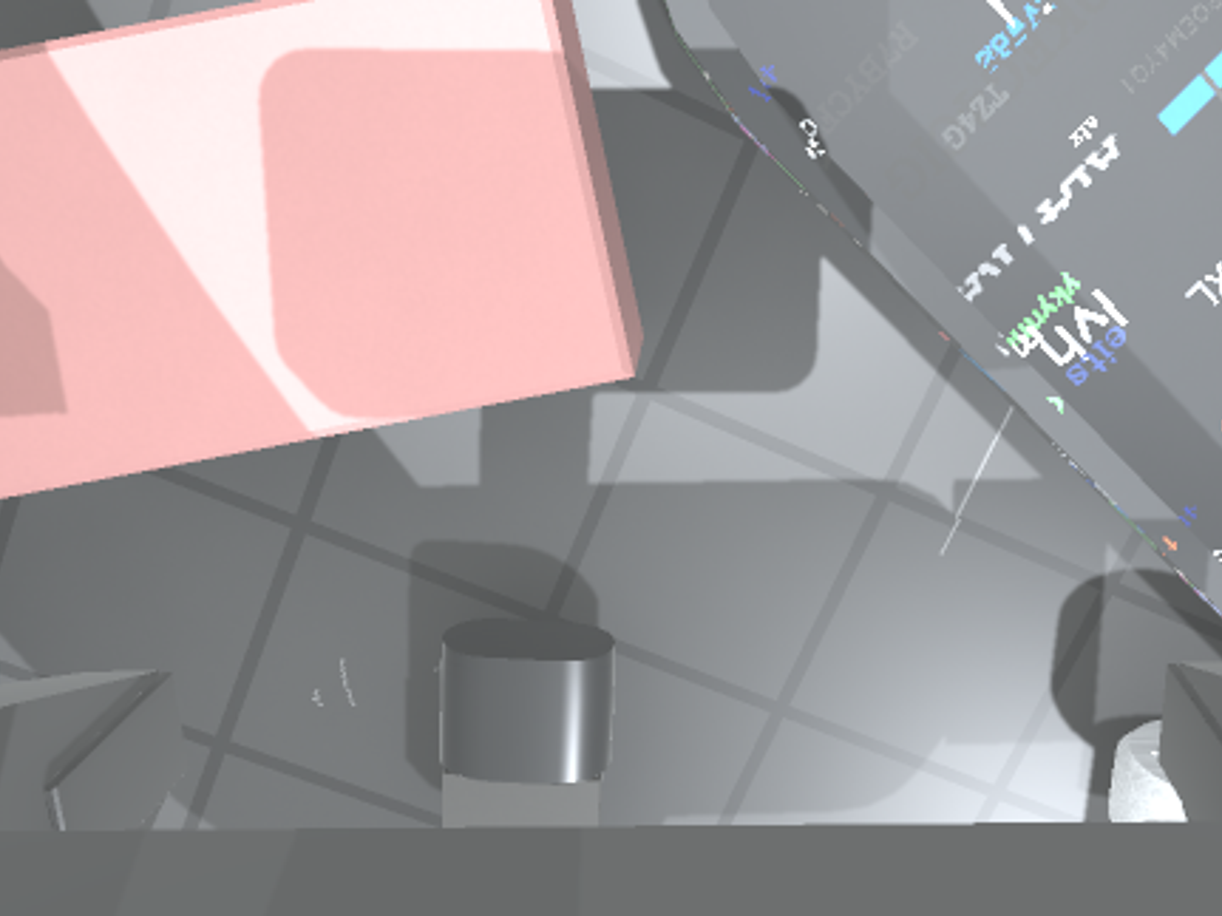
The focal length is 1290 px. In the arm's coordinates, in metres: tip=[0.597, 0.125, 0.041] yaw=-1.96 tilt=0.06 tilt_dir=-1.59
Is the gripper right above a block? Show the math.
Block: at (248, 231)
Where the gripper would land: (679, 520)
Error right in the picture ≈ -0.046 m
Error up in the picture ≈ 0.045 m
Picture right, in the arm's axes = (cos(yaw), sin(yaw)) = (cos(-1.96), sin(-1.96)) = (-0.379, -0.925)
Picture up, in the arm's axes = (-sin(yaw), cos(yaw)) = (0.925, -0.379)
Move = error right × picture right + error up × picture up = -0.046 × (-0.379, -0.925) + 0.045 × (0.925, -0.379) = (0.059, 0.025) m
New position = tip + move = (0.597, 0.125) + (0.059, 0.025) = (0.656, 0.150) m
Distance to move = √(0.059² + 0.025²) = 0.064 m
Lined up (within 0.02 m)? 0.064 ≥ 0.02, so no
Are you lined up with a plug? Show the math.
Plug: at (525, 721)
Where the gripper would land: (679, 520)
Error right in the picture ≈ -0.022 m
Error up in the picture ≈ -0.024 m
Picture right, in the arm's axes = (cos(yaw), sin(yaw)) = (cos(-1.96), sin(-1.96)) = (-0.379, -0.925)
Picture up, in the arm's axes = (-sin(yaw), cos(yaw)) = (0.925, -0.379)
Move = error right × picture right + error up × picture up = -0.022 × (-0.379, -0.925) + (-0.024) × (0.925, -0.379) = (-0.014, 0.029) m
New position = tip + move = (0.597, 0.125) + (-0.014, 0.029) = (0.583, 0.154) m
Distance to move = √((-0.014)² + 0.029²) = 0.032 m
Lined up (within 0.02 m)? 0.032 ≥ 0.02, so no
